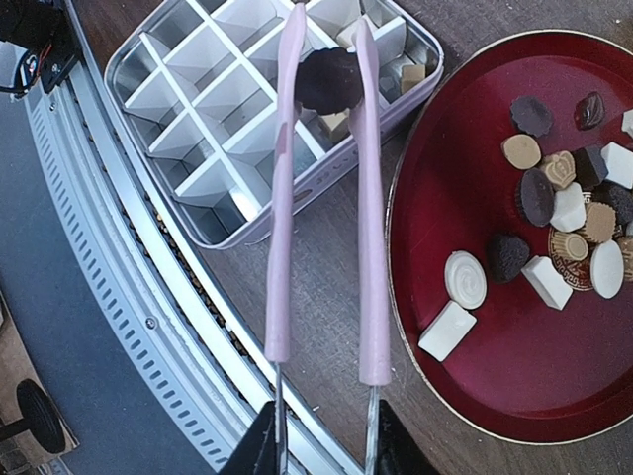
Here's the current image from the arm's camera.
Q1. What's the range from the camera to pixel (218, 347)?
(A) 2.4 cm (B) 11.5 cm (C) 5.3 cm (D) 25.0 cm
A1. (D)

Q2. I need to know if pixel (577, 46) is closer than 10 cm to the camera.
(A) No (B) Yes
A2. (A)

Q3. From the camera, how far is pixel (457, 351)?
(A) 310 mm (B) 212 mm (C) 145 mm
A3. (B)

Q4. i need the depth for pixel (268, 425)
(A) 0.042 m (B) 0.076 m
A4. (B)

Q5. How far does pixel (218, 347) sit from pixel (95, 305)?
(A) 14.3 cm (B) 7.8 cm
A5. (A)

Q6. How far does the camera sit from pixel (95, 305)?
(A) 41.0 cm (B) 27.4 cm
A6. (B)

